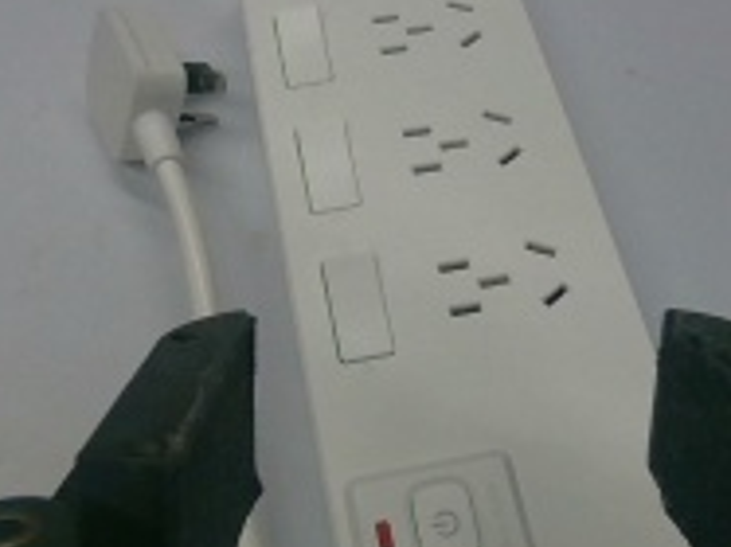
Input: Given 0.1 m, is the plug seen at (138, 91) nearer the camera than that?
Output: No
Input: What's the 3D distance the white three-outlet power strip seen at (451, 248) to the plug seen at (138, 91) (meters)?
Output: 0.097 m
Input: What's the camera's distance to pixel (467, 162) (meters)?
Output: 0.236 m
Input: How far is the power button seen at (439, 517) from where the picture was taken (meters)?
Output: 0.185 m
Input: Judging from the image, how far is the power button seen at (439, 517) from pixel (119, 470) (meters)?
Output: 0.127 m
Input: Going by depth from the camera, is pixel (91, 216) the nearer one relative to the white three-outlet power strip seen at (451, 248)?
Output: No
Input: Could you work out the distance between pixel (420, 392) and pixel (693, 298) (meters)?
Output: 0.093 m
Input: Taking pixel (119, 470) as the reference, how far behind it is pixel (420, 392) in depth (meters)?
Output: 0.132 m
